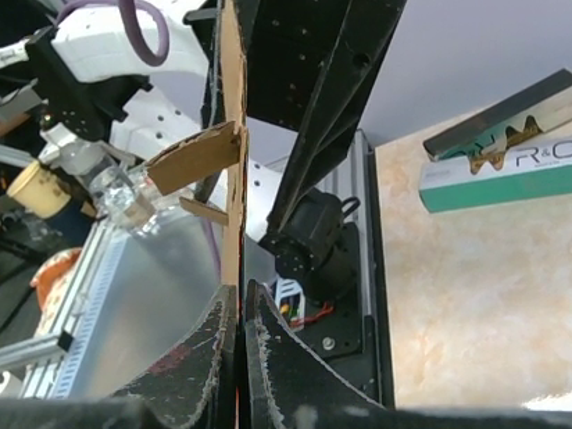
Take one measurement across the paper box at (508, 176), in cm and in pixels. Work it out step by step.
Real span ≈ 5.5 cm
Endpoints: (505, 152), (512, 200)
Apparent span = √((512 - 505)² + (200 - 152)²) = 49 px
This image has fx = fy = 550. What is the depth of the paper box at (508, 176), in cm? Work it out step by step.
Depth = focal length · real span / apparent span = 550 · 5.5 / 49 = 61.7 cm
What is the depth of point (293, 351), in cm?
9.6
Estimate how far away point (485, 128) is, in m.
0.654
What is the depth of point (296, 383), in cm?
8.2
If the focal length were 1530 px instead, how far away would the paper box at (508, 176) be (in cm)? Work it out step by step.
Depth = focal length · real span / apparent span = 1530 · 5.5 / 49 = 171.7 cm
